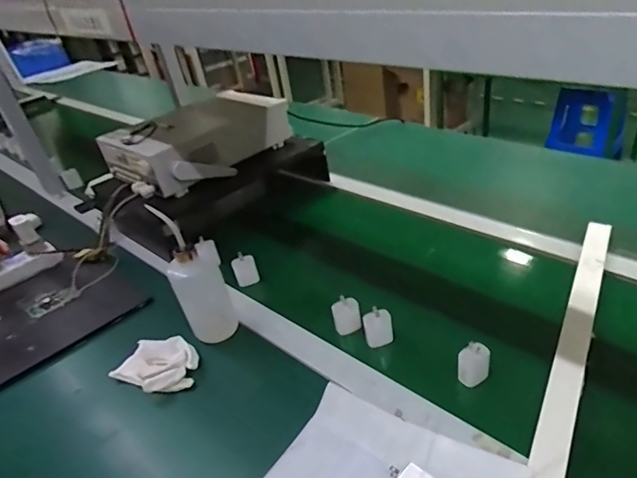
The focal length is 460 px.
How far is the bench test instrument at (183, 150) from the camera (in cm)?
102.4
